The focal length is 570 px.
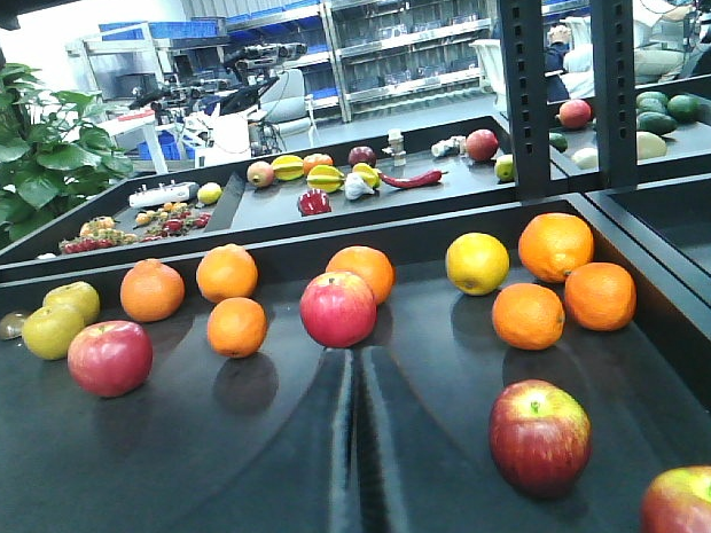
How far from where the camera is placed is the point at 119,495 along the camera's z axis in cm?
53.9

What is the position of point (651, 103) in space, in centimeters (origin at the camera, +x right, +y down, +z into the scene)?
(75.2, -41.5, 144.2)

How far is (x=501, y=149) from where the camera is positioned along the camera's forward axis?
4.730ft

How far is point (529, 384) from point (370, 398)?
1.261ft

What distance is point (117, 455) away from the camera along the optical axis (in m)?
0.60

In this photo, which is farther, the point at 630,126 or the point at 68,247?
the point at 68,247

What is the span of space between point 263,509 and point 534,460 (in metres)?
0.39

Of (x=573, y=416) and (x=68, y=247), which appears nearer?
(x=573, y=416)

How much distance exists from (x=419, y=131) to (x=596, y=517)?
1.34m

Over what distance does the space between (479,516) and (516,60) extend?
2.793 ft

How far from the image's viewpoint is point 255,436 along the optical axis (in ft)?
1.92

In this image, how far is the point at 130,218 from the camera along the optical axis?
1572 mm

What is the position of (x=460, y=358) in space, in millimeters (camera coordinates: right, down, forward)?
(119, 104, 646)

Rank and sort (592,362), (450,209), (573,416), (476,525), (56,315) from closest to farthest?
(476,525)
(573,416)
(592,362)
(56,315)
(450,209)

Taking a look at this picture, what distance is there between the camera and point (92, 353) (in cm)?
67.3

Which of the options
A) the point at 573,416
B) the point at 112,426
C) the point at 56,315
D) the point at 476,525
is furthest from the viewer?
the point at 56,315

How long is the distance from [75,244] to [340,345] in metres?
0.92

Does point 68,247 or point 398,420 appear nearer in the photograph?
point 398,420

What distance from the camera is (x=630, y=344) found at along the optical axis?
0.61 m

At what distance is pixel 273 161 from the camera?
5.551 feet

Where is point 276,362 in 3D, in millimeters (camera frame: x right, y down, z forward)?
(-99, 121, 715)

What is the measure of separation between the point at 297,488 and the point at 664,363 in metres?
0.59

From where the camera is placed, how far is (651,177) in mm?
935
